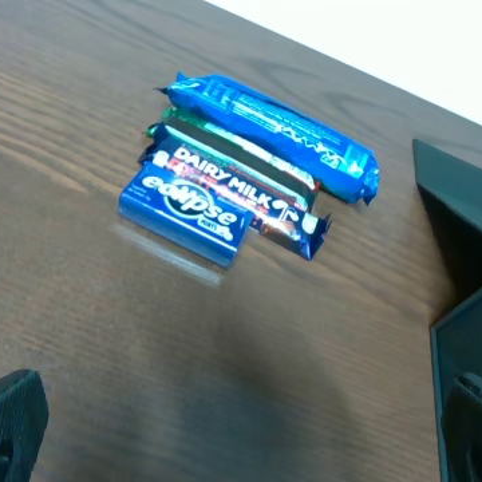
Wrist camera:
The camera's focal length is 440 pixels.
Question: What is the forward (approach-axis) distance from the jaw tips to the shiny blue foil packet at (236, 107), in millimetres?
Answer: The approach-axis offset between the TCP and the shiny blue foil packet at (236, 107) is 267 mm.

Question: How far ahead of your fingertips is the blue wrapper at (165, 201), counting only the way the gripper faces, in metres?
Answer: Depth-wise, along the approach, the blue wrapper at (165, 201) lies in front of the fingers by 0.179 m.

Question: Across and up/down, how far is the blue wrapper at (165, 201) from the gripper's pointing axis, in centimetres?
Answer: To center the blue wrapper at (165, 201) on the tool axis, the gripper moves 4.6 cm left and 2.3 cm down.

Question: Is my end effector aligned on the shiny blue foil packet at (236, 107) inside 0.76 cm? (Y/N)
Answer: N

